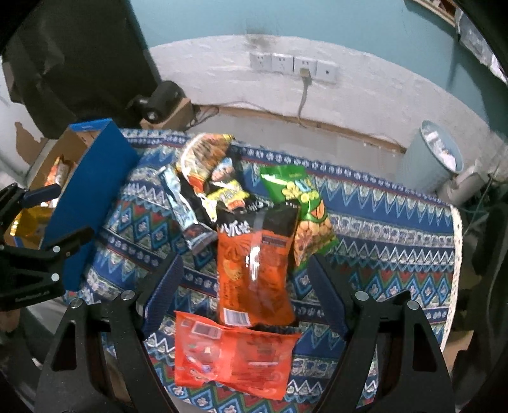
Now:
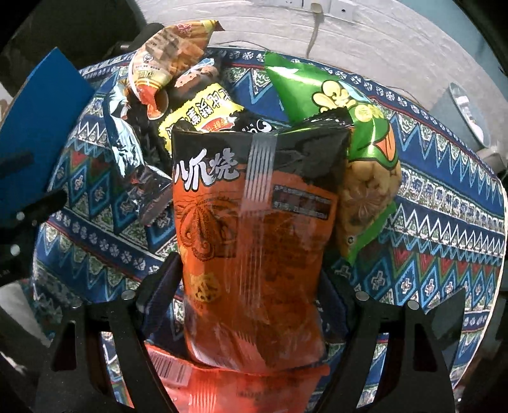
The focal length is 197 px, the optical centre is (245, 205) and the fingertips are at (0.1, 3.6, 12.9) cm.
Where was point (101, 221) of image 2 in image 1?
[161, 252]
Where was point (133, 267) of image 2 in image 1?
[185, 279]
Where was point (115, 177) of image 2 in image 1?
[170, 226]
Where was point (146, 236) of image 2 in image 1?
[194, 261]
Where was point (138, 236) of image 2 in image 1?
[188, 261]
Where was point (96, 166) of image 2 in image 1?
[155, 218]
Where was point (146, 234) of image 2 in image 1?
[194, 260]
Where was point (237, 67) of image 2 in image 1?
[244, 160]
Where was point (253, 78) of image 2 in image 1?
[253, 169]
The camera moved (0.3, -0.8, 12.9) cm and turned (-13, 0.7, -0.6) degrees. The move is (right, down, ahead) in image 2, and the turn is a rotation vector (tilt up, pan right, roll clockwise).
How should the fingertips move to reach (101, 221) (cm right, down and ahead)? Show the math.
In image 1: (161, 252)
Lens distortion: too large to triangulate
Depth: about 14.1 cm
Right of the camera: about -12.9 cm
Down from the camera: about 1.4 cm
Offset = (right, down, depth) - fingertips = (-12.9, 1.4, 14.1) - (0.1, 3.6, 12.9) = (-13.0, -2.2, 1.2) cm
Between the fingers? no
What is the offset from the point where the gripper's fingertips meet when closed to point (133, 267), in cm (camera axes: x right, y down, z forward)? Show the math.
In image 1: (185, 279)
Lens distortion: too large to triangulate
Depth: about 13.6 cm
Right of the camera: about -9.2 cm
Down from the camera: about 5.0 cm
Offset = (right, down, depth) - fingertips = (-9.2, 5.0, 13.6) - (0.1, 3.6, 12.9) = (-9.3, 1.4, 0.7) cm
Between the fingers? no
